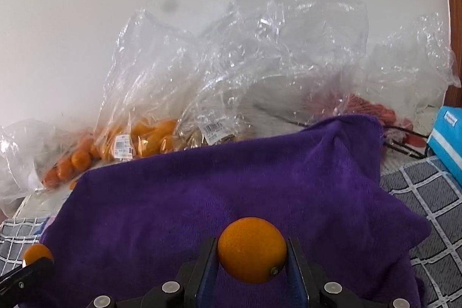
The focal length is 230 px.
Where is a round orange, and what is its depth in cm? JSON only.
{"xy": [252, 248], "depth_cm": 10.2}
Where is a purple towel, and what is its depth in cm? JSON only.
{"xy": [131, 221], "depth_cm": 22.4}
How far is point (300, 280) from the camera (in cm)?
8.4
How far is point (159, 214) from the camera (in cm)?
22.7
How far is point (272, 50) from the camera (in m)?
0.204
